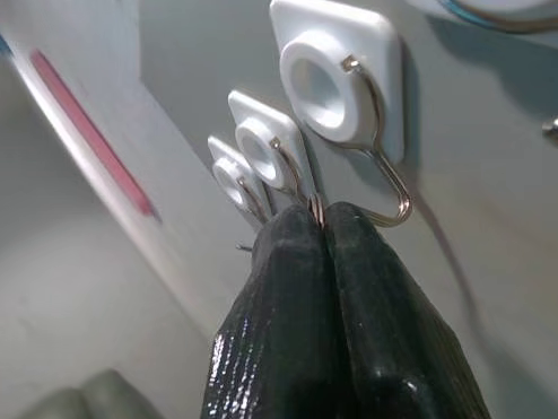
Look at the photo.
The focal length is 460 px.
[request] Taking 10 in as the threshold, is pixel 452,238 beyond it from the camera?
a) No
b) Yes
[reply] a
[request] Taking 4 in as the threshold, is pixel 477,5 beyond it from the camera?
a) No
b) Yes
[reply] a
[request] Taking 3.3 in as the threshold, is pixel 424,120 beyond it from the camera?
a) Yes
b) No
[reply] a
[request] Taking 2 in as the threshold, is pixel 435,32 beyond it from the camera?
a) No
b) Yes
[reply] b
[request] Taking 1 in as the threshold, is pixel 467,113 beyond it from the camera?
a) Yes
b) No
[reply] a
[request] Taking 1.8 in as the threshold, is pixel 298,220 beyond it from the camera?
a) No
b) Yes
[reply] b
